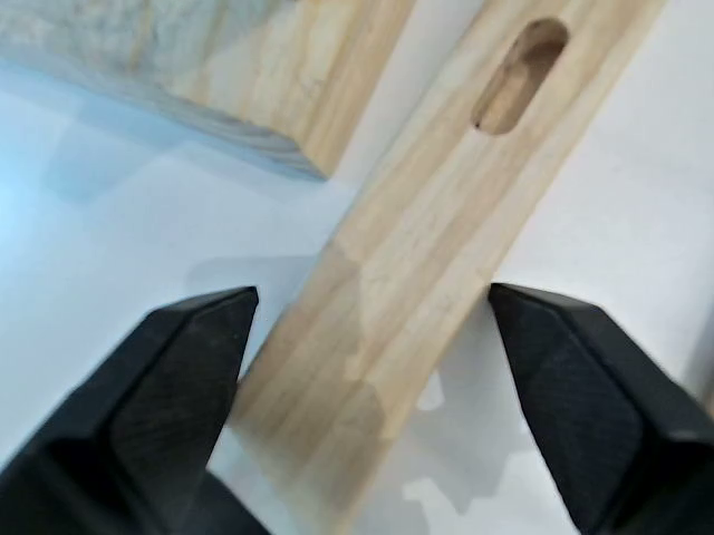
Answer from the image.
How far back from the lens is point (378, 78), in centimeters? Approximately 10.2 cm.
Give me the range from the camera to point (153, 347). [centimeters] Maybe 5.9 cm.
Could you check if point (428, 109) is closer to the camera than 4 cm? No.
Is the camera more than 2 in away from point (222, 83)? Yes.
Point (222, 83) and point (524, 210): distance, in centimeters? Estimated: 7.7 cm.
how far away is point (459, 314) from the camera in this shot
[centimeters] Estimated at 8.1 cm.
